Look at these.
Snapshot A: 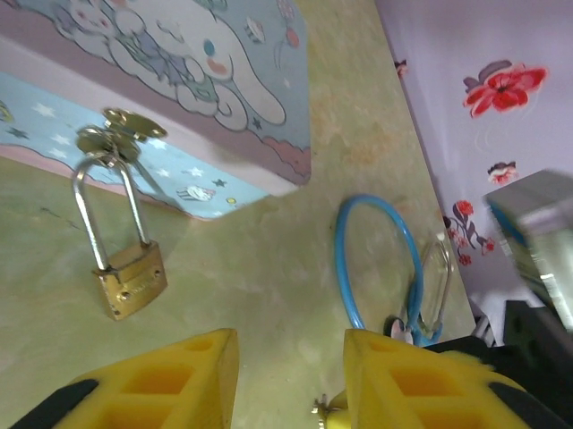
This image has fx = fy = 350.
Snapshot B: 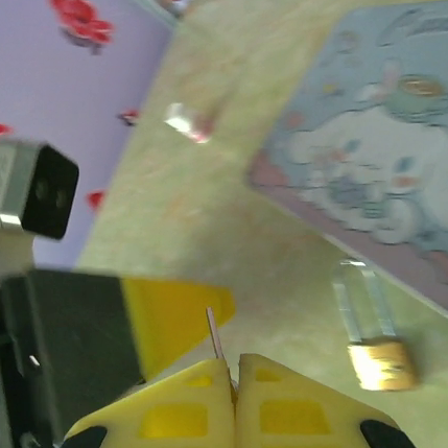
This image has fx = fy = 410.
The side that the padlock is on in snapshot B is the right.
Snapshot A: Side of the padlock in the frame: left.
